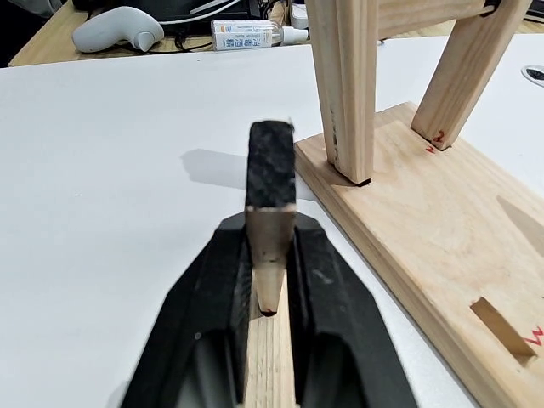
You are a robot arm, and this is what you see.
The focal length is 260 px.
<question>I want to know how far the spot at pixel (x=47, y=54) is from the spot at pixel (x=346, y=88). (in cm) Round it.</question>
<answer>47</answer>
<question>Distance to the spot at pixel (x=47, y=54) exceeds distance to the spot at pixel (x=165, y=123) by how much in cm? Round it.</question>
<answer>10</answer>
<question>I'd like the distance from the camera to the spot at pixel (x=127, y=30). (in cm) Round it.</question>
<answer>35</answer>
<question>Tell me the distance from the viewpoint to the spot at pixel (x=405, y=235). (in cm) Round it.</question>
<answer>17</answer>
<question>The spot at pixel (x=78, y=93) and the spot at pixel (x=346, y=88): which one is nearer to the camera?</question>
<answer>spot at pixel (x=346, y=88)</answer>
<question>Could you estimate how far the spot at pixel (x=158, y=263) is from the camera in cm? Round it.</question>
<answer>19</answer>
